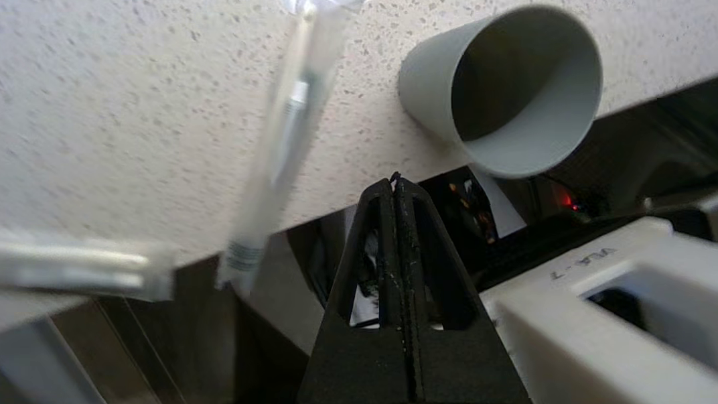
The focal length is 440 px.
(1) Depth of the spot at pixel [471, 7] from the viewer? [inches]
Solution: From the viewpoint of this photo, the spot at pixel [471, 7] is 11.4 in away.
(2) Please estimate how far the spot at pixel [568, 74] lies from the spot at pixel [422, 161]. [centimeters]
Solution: Between the spot at pixel [568, 74] and the spot at pixel [422, 161], the distance is 12.1 cm.
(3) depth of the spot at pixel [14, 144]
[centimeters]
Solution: The camera sees the spot at pixel [14, 144] at a depth of 26.3 cm.
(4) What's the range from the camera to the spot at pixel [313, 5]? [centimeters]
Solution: The camera sees the spot at pixel [313, 5] at a depth of 26.6 cm.
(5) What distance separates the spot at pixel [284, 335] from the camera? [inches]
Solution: The spot at pixel [284, 335] is at a depth of 54.1 in.
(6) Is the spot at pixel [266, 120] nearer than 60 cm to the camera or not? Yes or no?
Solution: Yes.
